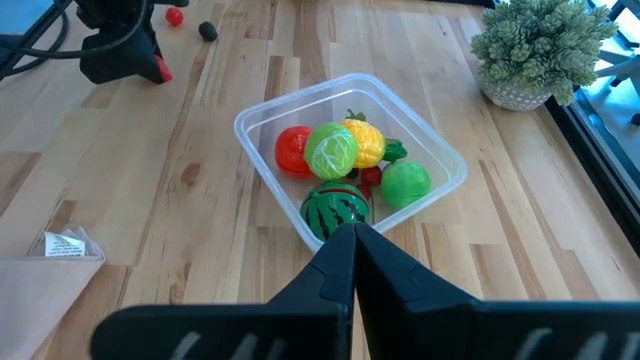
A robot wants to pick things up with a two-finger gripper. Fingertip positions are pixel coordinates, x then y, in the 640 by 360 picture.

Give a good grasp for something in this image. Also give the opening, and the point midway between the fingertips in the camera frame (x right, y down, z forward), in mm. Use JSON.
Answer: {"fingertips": [[195, 33], [221, 40]], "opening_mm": 45, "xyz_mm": [-182, -233, 514]}

